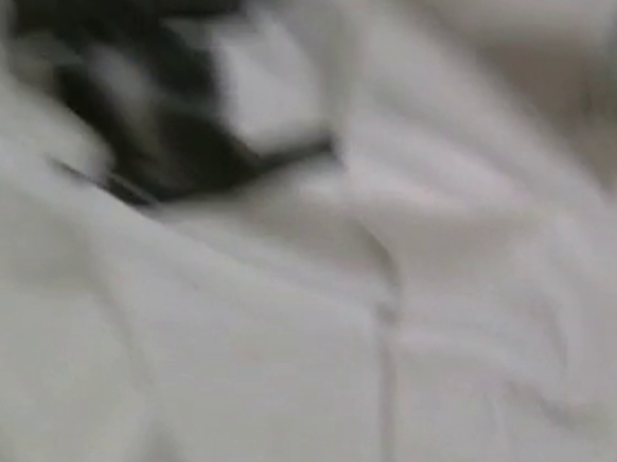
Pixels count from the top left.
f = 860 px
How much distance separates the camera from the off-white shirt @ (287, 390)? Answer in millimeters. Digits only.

246

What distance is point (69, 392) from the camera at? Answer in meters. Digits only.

0.225

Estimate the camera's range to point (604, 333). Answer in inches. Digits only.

11.1

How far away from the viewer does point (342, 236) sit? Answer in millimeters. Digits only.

238

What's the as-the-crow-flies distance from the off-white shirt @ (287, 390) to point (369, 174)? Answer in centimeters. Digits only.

6.5

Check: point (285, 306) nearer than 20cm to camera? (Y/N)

N

